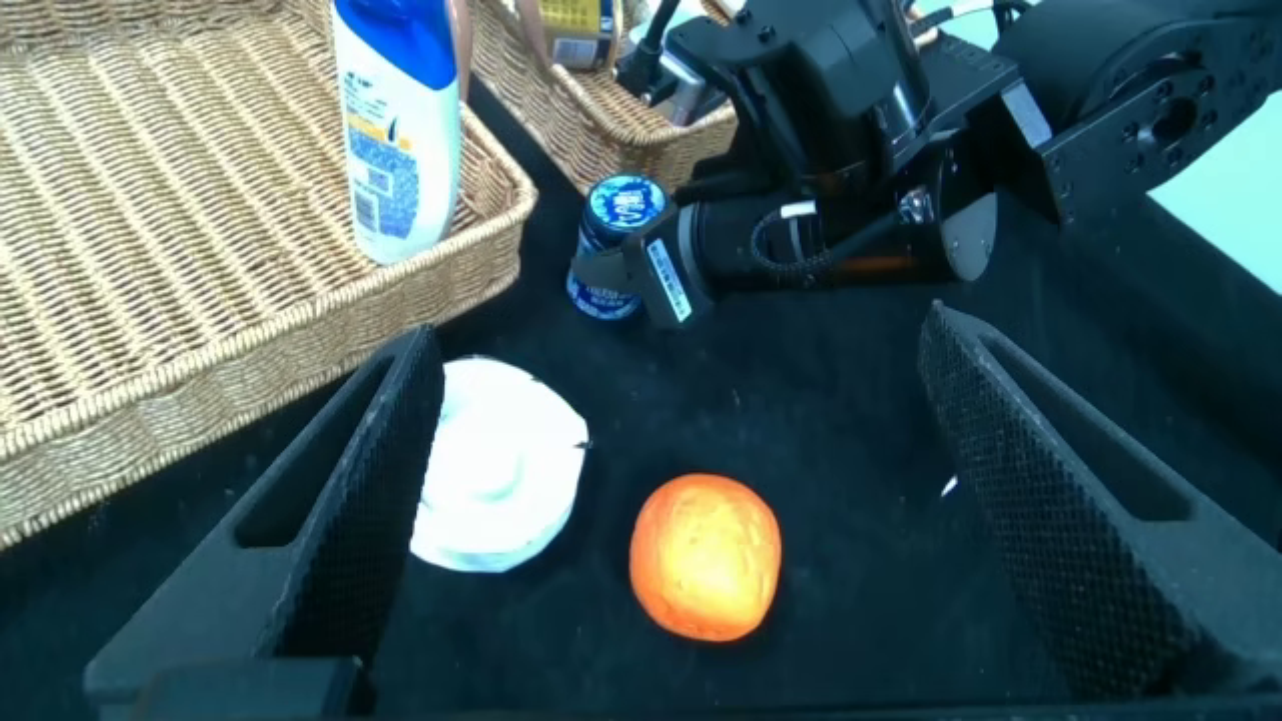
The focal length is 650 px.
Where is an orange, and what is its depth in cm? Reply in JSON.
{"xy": [706, 537], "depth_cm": 28.3}
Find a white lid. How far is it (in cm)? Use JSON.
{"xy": [501, 483], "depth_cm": 31.8}
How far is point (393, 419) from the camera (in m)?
0.099
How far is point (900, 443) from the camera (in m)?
0.419
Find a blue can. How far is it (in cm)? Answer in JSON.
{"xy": [625, 199], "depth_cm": 35.8}
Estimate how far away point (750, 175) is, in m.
0.286
